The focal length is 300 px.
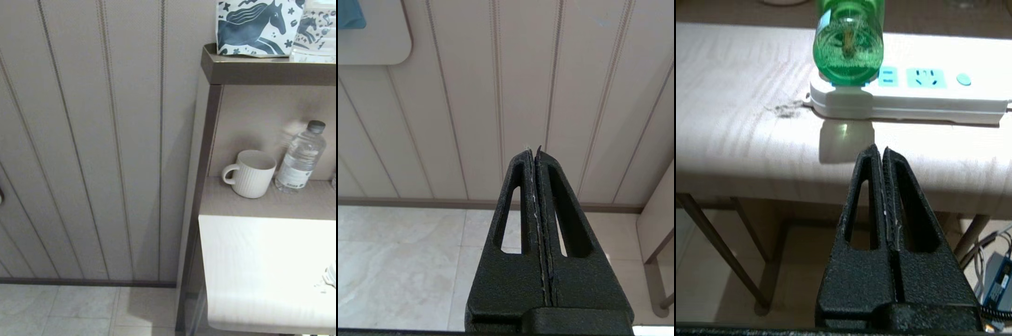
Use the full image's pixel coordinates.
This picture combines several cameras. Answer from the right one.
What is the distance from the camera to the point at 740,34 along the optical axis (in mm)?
387

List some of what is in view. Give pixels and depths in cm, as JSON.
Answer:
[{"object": "power strip", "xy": [909, 100], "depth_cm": 26.0}]

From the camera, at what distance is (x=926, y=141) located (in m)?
0.264

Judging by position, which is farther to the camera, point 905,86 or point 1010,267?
point 1010,267

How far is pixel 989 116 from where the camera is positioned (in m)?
0.267

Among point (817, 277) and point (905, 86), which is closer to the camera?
point (905, 86)

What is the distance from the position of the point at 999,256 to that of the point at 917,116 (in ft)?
3.406

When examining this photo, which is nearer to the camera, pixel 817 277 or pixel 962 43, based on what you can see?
pixel 962 43

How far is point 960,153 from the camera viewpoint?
0.258m

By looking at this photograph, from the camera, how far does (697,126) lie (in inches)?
11.27

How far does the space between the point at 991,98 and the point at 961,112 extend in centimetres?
2.7

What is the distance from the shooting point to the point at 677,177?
300 millimetres

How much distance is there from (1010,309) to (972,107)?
3.502 ft

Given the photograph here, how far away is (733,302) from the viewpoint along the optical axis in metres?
1.117

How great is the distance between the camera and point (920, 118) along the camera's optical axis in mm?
276

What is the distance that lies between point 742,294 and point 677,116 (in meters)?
1.014

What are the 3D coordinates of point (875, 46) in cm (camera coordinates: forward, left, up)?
(18.1, -1.9, 7.4)

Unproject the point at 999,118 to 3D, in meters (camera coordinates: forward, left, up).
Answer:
(0.268, -0.142, 0.045)
